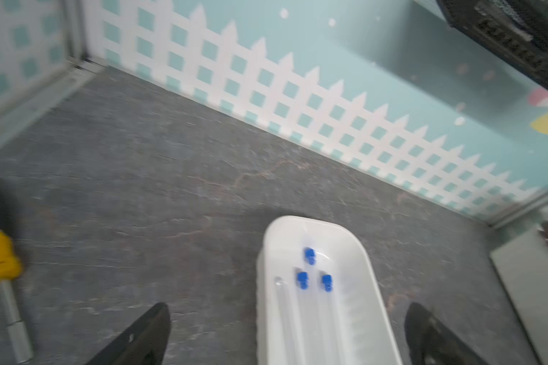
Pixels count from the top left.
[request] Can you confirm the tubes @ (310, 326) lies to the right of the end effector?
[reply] Yes
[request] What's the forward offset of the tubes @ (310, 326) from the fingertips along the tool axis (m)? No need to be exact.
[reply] 0.14 meters
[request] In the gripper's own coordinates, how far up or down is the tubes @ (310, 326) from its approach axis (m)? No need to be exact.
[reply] Down by 0.22 meters
